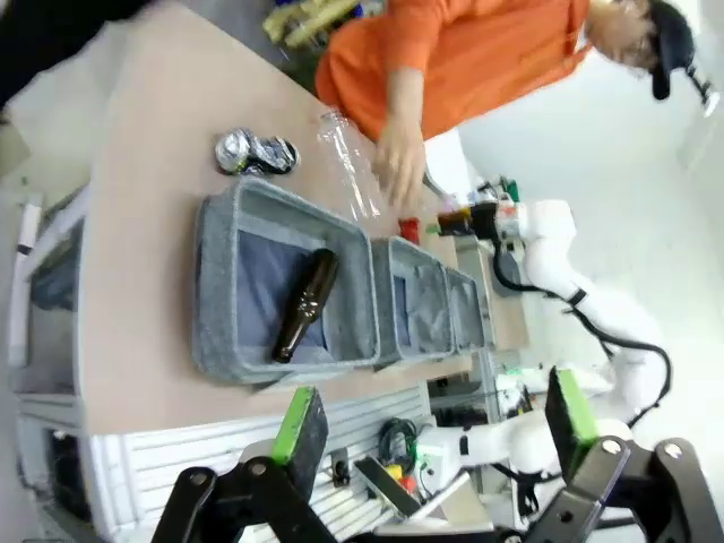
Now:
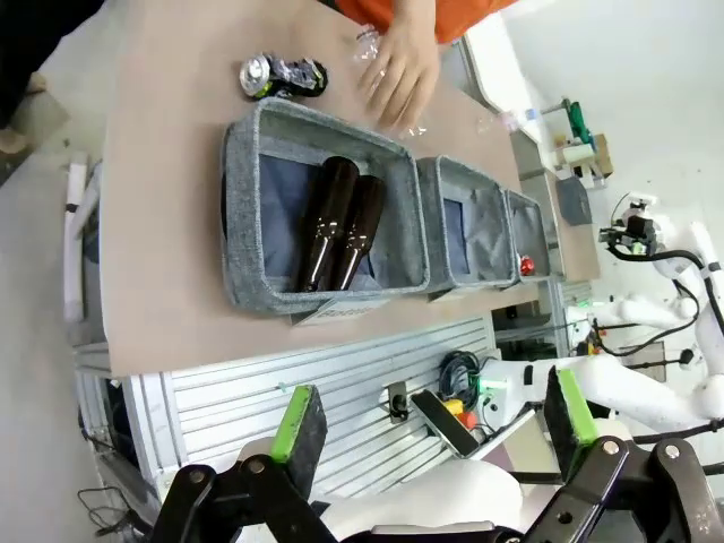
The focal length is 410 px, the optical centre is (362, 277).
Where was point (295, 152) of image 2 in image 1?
[262, 227]
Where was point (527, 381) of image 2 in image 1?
[463, 449]
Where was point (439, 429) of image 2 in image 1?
[381, 491]
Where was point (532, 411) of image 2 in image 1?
[466, 475]
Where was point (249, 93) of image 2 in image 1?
[224, 166]
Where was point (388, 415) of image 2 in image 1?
[331, 480]
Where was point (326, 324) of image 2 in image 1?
[283, 393]
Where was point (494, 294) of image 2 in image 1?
[433, 365]
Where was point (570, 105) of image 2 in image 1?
[507, 184]
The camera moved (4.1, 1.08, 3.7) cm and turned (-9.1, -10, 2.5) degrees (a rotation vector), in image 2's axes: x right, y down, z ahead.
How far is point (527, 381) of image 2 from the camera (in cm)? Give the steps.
In image 1: (463, 449)
Lens distortion: too large to triangulate
Depth: about 100.0 cm
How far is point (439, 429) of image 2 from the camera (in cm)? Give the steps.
In image 1: (381, 491)
Lens distortion: too large to triangulate
Depth: about 72.8 cm
